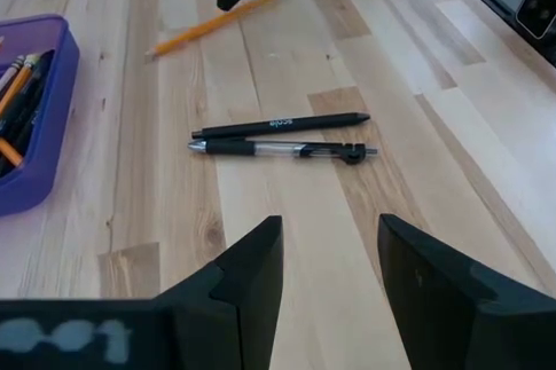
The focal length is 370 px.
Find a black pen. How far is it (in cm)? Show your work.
Location: (339, 119)
Edges: (192, 135), (369, 116)
Apparent size = √((369 - 192)² + (135 - 116)²) = 178 px
True size ≈ 14.5 cm
Distance = focal length × true size / apparent size = 370 × 14.5 / 178 = 30.1 cm
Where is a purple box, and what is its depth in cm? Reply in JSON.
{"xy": [39, 33], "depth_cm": 36.2}
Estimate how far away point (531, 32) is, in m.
0.363
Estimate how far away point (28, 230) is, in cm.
25.6
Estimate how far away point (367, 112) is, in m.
0.318
